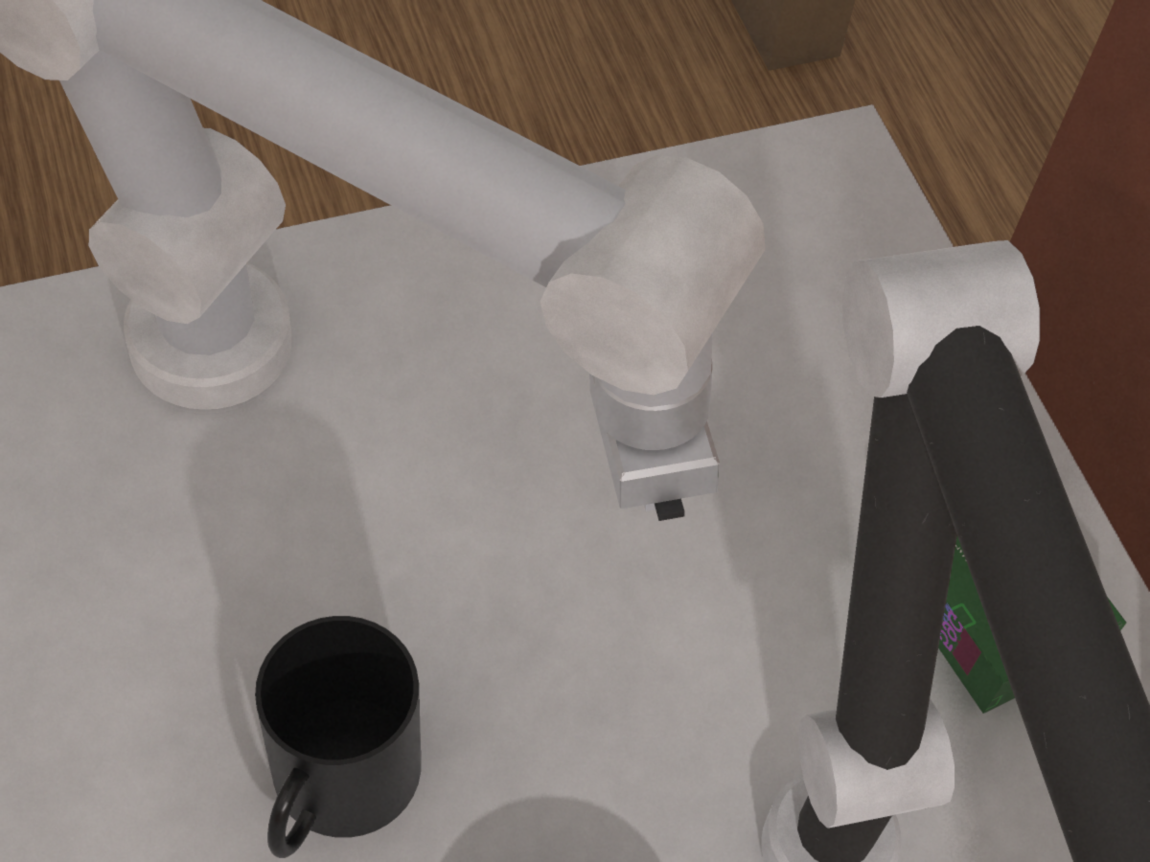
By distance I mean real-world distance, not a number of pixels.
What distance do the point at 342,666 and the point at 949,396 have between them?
45.8 cm

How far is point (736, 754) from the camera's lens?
3.466ft

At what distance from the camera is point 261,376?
1.161 m

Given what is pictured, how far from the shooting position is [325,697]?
104.5cm

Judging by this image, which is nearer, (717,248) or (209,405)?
(717,248)

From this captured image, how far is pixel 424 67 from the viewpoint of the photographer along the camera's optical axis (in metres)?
2.451

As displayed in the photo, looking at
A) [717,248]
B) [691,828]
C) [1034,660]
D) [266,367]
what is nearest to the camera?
[1034,660]

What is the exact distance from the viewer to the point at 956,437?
68.8cm

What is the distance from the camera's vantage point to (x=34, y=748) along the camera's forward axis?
1029 millimetres

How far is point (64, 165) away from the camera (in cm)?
230.9

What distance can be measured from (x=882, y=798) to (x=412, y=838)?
0.957ft

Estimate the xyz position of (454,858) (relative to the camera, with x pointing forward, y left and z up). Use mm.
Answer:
(1009, 71, -252)

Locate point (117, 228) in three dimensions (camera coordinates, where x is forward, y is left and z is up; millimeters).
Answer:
(1038, 277, 123)

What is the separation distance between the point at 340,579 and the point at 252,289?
0.221 meters

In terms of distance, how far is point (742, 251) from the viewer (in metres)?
0.880

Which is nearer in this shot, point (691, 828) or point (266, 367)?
point (691, 828)

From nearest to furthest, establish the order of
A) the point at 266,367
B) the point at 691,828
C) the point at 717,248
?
the point at 717,248
the point at 691,828
the point at 266,367

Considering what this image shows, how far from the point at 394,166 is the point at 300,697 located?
0.336 meters

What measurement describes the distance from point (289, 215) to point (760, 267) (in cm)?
115.6

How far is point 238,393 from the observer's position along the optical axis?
1.158 metres

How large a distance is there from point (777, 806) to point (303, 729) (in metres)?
0.290

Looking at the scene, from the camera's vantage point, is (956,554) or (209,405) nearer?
(956,554)

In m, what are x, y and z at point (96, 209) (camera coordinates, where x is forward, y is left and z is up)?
(2.272, 0.635, 0.295)
